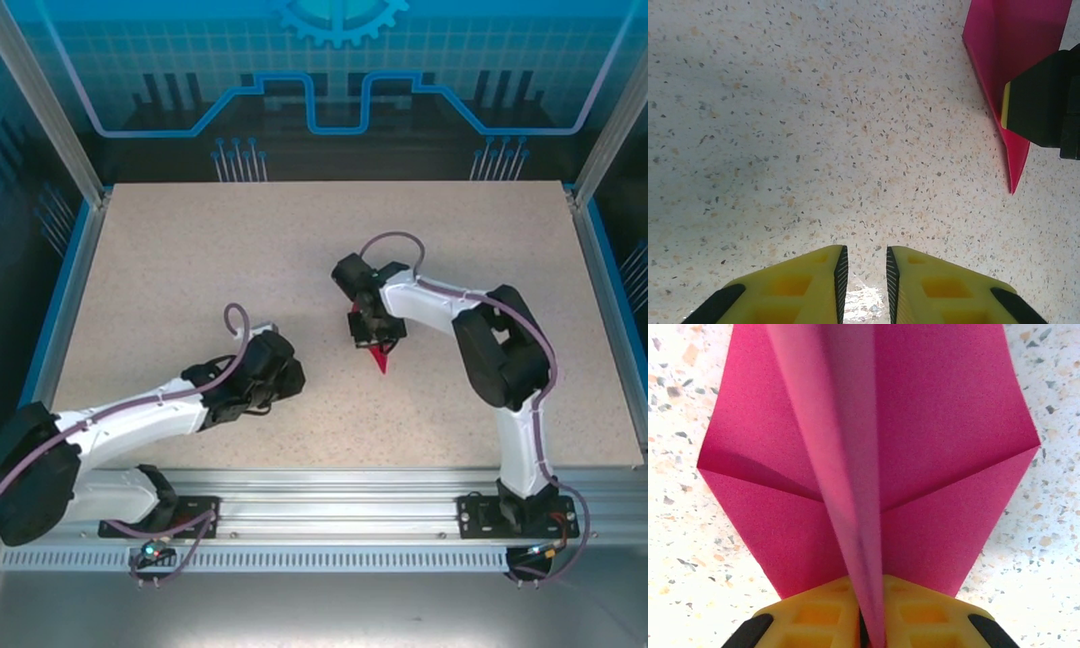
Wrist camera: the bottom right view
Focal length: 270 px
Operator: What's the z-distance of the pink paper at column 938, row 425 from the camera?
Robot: It's roughly 7.9 centimetres from the lens.
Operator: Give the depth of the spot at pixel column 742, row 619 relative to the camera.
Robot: The depth is 9.5 centimetres.
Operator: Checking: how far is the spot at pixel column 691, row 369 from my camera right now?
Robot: Somewhere near 7.2 centimetres.
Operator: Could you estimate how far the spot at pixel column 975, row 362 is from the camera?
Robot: Depth: 7.5 centimetres.
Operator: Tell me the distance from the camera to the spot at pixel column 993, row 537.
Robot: The depth is 9.1 centimetres.
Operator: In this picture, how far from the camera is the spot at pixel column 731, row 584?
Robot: The depth is 9.1 centimetres.
